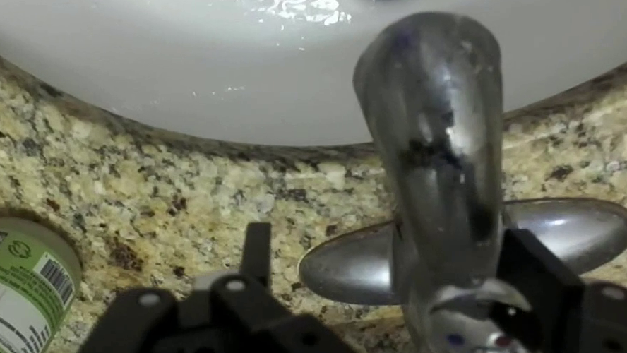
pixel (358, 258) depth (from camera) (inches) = 10.5
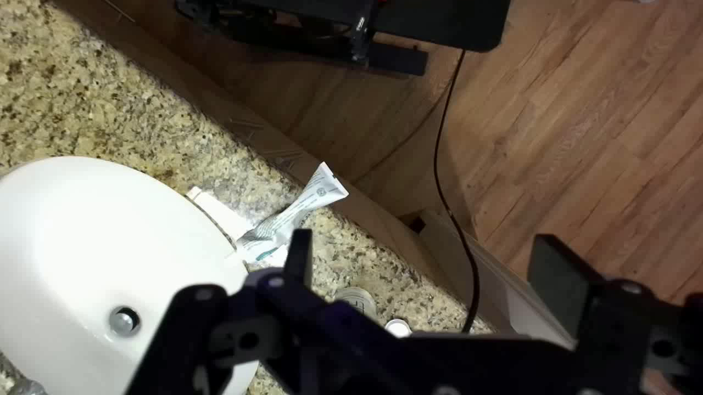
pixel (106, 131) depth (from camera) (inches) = 18.9
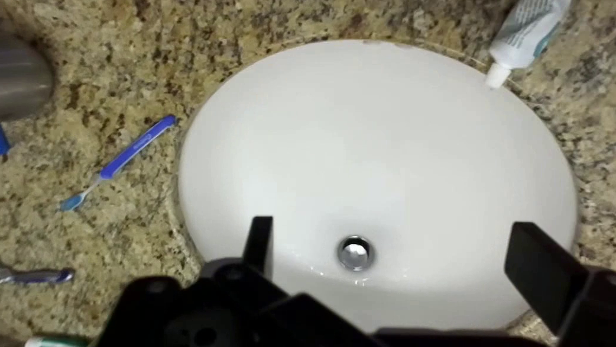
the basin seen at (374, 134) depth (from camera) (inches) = 17.4
